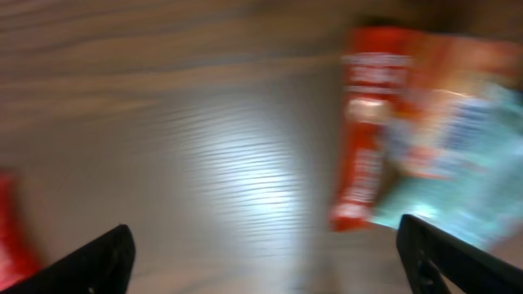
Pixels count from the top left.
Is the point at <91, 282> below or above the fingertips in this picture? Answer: Below.
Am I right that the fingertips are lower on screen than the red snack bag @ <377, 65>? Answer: Yes.
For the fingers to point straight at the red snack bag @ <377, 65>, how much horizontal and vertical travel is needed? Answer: 2.9 inches right and 1.9 inches up.
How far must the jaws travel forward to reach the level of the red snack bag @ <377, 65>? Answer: 3.9 inches.
